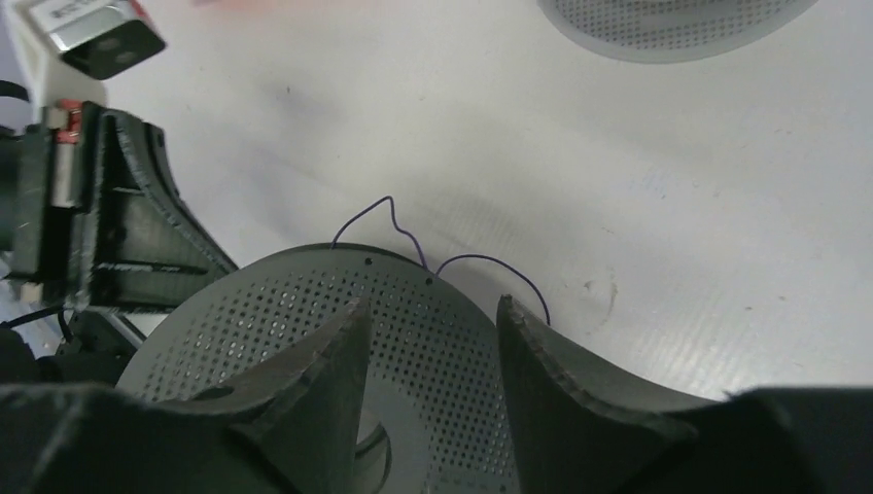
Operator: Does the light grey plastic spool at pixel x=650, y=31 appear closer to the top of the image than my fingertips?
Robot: yes
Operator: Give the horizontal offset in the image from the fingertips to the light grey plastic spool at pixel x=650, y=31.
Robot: right: 5.3 in
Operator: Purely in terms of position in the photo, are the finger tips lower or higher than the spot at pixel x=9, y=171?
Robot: lower
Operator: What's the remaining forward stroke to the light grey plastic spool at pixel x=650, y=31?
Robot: 8.0 in
